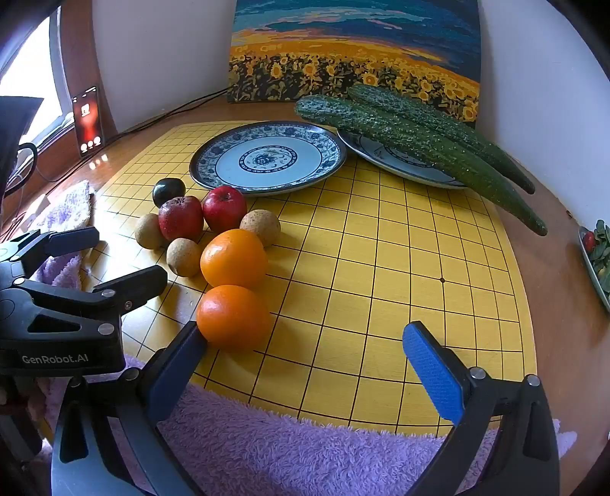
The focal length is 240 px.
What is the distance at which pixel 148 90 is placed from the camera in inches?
13.51

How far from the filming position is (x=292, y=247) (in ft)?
0.484

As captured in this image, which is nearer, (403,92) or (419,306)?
(419,306)

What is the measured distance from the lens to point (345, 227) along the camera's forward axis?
0.523ft

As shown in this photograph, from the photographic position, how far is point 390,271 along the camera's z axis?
0.450 ft

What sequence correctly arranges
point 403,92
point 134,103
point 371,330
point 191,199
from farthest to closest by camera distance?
1. point 134,103
2. point 403,92
3. point 191,199
4. point 371,330

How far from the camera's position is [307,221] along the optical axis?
0.162m

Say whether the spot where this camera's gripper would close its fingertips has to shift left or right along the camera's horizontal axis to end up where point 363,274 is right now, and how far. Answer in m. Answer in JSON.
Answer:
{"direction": "right", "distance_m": 0.033}

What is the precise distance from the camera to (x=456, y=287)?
0.423 ft

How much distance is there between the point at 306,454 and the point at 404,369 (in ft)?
0.205

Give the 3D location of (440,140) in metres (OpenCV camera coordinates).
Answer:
(0.112, -0.096, 0.155)

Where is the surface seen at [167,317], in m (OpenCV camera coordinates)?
(-0.080, 0.035, 0.116)

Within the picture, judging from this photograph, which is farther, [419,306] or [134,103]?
[134,103]

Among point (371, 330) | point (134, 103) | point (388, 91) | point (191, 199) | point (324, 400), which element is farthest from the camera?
point (134, 103)

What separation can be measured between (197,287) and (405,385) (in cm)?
12.6

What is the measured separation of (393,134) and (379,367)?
18.1 cm

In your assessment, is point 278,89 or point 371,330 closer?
point 371,330

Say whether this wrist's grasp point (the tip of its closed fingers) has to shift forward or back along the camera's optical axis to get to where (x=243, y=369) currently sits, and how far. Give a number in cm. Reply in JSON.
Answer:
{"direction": "back", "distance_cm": 2.8}

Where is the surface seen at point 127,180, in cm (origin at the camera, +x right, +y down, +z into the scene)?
(-21.2, -9.0, 21.0)

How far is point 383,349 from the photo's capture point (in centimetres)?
10.8

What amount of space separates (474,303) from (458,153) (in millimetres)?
119

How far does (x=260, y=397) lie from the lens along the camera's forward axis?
0.093 m

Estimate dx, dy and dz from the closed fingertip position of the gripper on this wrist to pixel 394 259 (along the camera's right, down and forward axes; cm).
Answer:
(5.6, -3.5, 1.3)

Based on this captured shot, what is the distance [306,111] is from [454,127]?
0.167 metres

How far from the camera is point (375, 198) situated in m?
0.180

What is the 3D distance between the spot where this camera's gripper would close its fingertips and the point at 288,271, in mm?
30

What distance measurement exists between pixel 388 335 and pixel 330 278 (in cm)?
4.6
